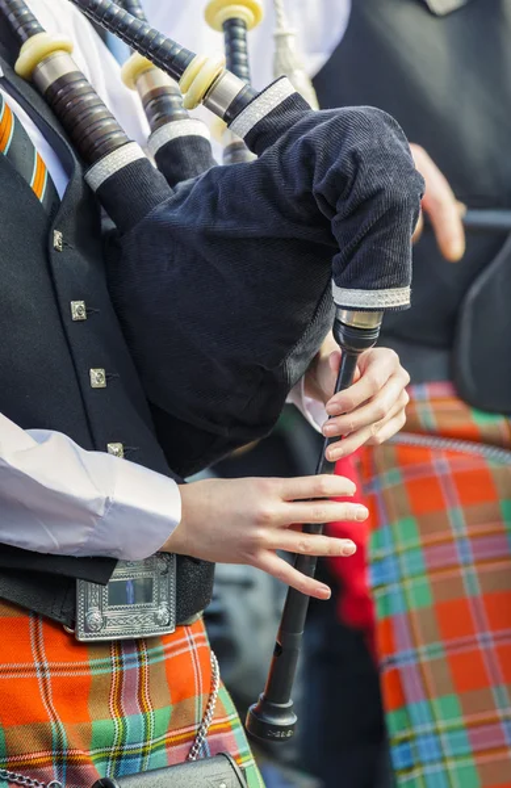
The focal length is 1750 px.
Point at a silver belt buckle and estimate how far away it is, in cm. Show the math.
Pixel: (129, 602)
Endpoints: (75, 628), (175, 579)
Size in pixels = sqrt((175 - 75)**2 + (628 - 579)**2) = 111 px
Physical size ~ 8.9 cm
Distance from the camera = focal length * physical size / size in pixels = 1750 * 8.9 / 111 = 140.3 cm
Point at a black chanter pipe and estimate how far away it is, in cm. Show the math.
Pixel: (297, 604)
Endpoints: (266, 738), (360, 317)
Size in pixels = sqrt((360 - 266)**2 + (738 - 317)**2) = 431 px
Physical size ~ 35.2 cm
Distance from the camera = focal length * physical size / size in pixels = 1750 * 35.2 / 431 = 142.9 cm
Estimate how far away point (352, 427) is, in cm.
134.8
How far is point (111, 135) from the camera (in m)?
1.426
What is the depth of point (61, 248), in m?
1.391
